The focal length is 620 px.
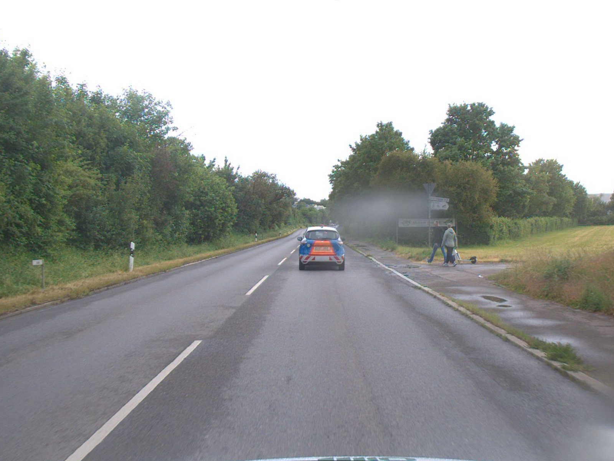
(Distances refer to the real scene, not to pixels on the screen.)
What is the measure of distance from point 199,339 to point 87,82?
36.1m

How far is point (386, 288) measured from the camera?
52.1ft

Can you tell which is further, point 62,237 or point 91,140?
point 91,140

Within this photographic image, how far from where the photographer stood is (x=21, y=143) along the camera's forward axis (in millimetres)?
22327

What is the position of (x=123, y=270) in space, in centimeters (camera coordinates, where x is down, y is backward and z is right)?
(128, -2119, -616)

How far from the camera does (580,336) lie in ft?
28.0

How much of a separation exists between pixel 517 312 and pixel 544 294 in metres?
2.55

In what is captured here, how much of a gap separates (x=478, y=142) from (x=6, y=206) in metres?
60.5

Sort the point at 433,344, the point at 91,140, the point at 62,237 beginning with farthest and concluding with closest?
the point at 91,140, the point at 62,237, the point at 433,344

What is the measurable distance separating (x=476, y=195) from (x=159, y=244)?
2615cm

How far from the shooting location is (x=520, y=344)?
8283 millimetres

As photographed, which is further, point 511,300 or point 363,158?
point 363,158

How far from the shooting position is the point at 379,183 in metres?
54.1

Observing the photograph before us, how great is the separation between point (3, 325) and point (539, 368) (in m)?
8.81

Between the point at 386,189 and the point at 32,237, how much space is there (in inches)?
1277

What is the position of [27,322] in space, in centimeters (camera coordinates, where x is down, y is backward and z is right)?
(157, -1139, -502)

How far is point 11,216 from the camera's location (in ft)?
66.3

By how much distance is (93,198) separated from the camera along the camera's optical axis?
97.6 ft

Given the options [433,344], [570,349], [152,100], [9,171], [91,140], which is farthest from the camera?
[152,100]

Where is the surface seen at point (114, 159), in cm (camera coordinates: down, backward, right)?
(-359, -3328, -1017)

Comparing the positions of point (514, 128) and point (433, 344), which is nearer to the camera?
point (433, 344)

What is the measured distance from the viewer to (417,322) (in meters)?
10.1

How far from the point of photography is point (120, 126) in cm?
3481
